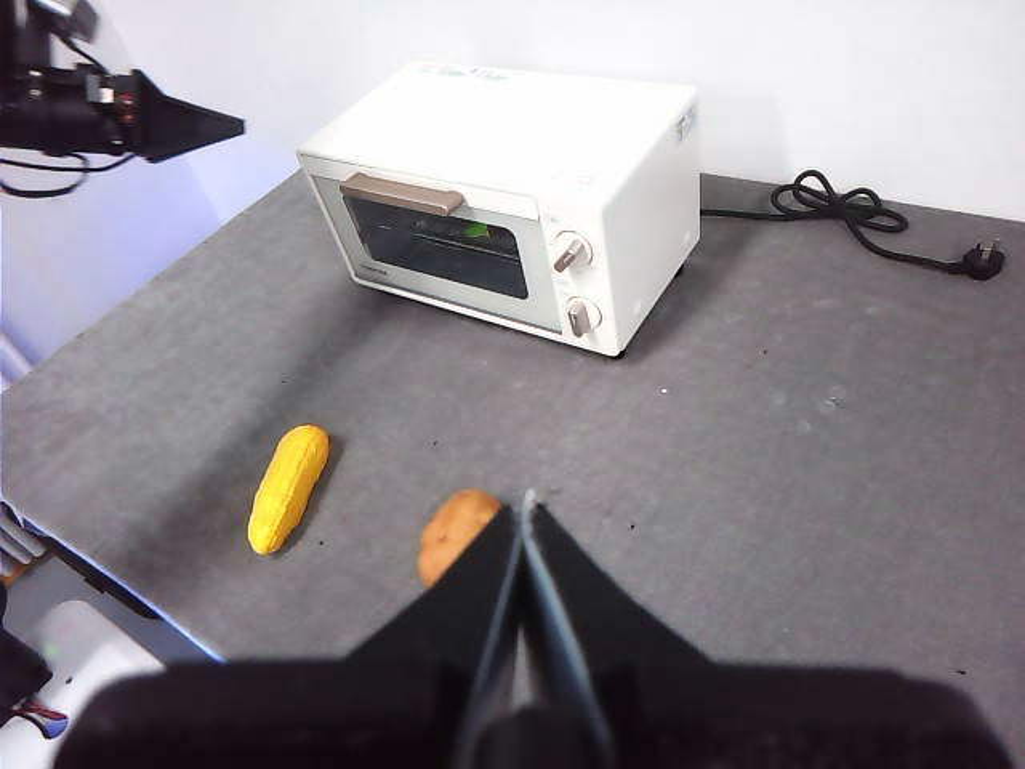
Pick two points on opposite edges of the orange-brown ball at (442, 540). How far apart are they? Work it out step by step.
True size ≈ 8.5 cm
Edges: (416, 571), (485, 490)
Size in the image = √((485 - 416)² + (571 - 490)²) = 106 px
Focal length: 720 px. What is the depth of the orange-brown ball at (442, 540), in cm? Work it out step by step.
Depth = focal length × true size / size in the image = 720 × 8.5 / 106 = 57.7 cm
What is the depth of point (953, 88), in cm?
72.1
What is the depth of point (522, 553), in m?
0.110
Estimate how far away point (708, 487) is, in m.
0.622
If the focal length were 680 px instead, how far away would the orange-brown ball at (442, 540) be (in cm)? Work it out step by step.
Depth = focal length × true size / size in the image = 680 × 8.5 / 106 = 54.5 cm
